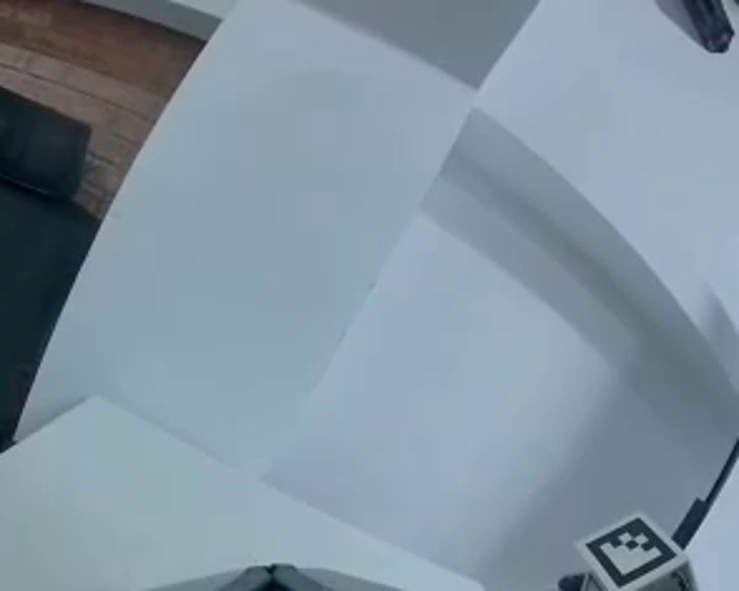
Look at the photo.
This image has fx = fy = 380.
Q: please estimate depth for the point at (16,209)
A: 47.7 centimeters.
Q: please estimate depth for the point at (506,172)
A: 75.8 centimeters.
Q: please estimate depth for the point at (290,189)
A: 54.3 centimeters.
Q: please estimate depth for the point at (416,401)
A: 76.6 centimeters.
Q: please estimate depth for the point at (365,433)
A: 74.1 centimeters.
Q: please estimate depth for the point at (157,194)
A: 49.9 centimeters.
